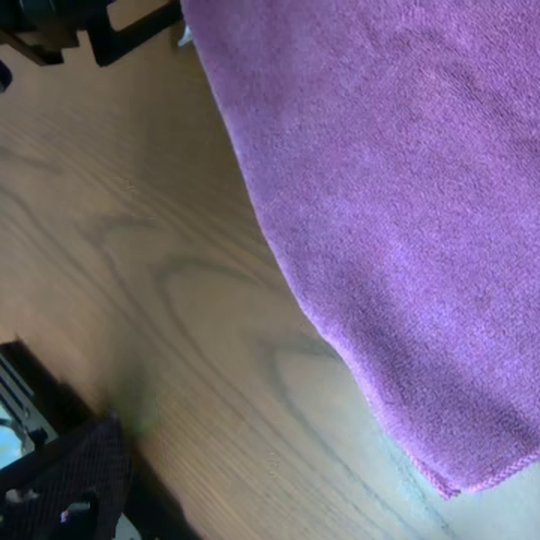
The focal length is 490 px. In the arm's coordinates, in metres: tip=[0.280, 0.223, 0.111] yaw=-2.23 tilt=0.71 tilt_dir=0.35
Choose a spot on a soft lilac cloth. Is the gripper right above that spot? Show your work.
Soft lilac cloth: at (536, 165)
Where the gripper would land: (526, 337)
Offset right in the picture ≈ 0.002 m
Offset up in the picture ≈ 0.067 m
Picture right, in the arm's axes = (cos(yaw), sin(yaw)) = (cos(-2.23), sin(-2.23)) = (-0.612, -0.790)
Picture up, in the arm's axes = (-sin(yaw), cos(yaw)) = (0.790, -0.612)
Move = offset right × picture right + offset up × picture up = 0.002 × (-0.612, -0.790) + 0.067 × (0.790, -0.612) = (0.052, -0.043) m
Goal = tip + move = (0.280, 0.223) + (0.052, -0.043) = (0.332, 0.180) m
Distance to move = √(0.052² + (-0.043)²) = 0.067 m
Lined up (within 0.02 m)? 0.067 ≥ 0.02, so no
